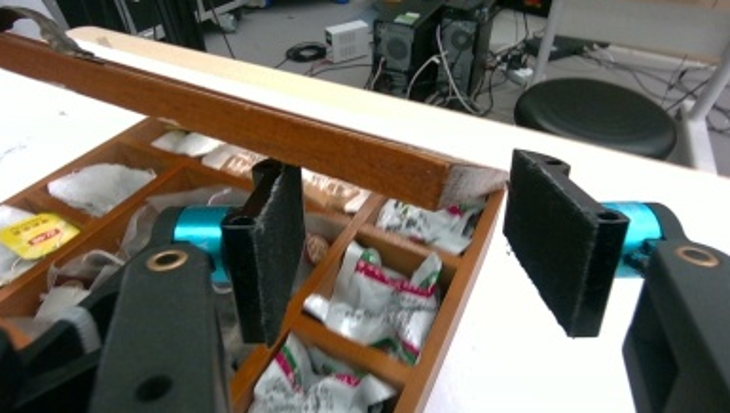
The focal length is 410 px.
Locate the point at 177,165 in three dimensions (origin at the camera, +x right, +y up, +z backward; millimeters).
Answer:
(-119, 26, -263)

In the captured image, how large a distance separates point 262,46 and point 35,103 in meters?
2.039

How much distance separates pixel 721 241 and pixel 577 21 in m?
1.445

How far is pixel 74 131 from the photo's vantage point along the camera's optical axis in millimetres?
388

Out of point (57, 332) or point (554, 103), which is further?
point (554, 103)

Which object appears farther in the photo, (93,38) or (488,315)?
(93,38)

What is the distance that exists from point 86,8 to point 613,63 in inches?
92.78

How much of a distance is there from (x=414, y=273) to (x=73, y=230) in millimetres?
188

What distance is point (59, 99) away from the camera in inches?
17.06

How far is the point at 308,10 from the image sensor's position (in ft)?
8.906

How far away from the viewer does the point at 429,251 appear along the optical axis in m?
0.207

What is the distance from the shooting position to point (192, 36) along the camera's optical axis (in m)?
1.509

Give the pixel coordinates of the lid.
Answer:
(209, 114)

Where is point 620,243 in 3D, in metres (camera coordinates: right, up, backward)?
(0.047, -0.007, -0.074)

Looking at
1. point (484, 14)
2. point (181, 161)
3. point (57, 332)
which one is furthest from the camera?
point (484, 14)

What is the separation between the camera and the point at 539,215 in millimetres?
90

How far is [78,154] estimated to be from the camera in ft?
1.186

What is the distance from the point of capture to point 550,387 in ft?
0.685
